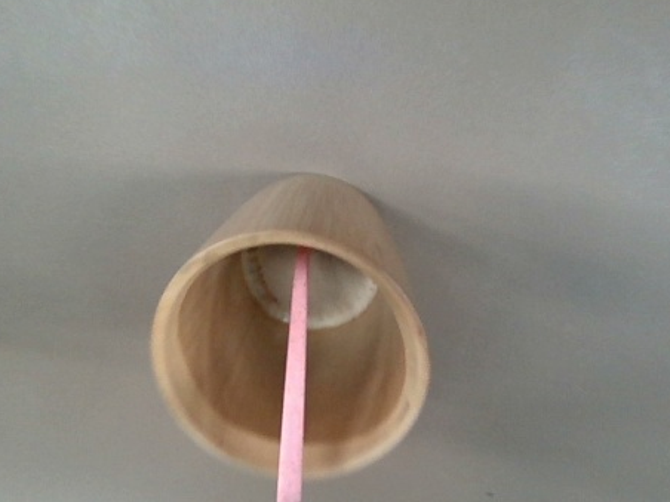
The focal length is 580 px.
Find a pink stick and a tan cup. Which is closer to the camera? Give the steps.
Pink stick: pixel (292, 406), depth ≈ 17.6 cm
Tan cup: pixel (221, 329), depth ≈ 21.6 cm
Comparison: 17.6 < 21.6
Closer: pink stick
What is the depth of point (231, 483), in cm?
34.0
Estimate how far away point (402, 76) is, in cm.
25.2
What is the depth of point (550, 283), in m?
0.288
